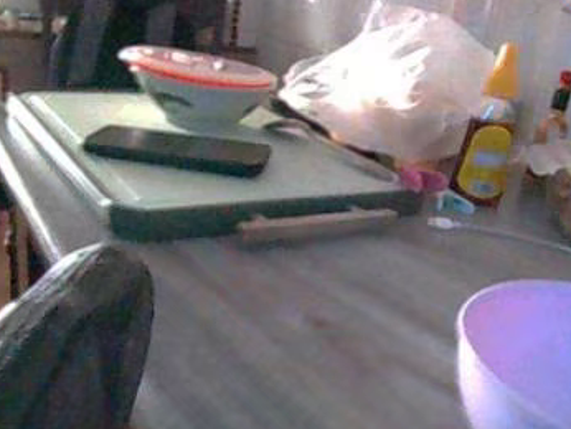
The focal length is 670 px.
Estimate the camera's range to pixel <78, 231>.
~18.3 inches
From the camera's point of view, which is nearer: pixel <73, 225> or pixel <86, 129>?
pixel <73, 225>
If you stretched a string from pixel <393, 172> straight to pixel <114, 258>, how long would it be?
~22.1 inches
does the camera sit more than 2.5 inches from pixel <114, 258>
yep
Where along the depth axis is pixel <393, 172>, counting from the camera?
~25.1 inches
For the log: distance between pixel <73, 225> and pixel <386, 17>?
~16.2 inches
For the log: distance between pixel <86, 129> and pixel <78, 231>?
~8.0 inches
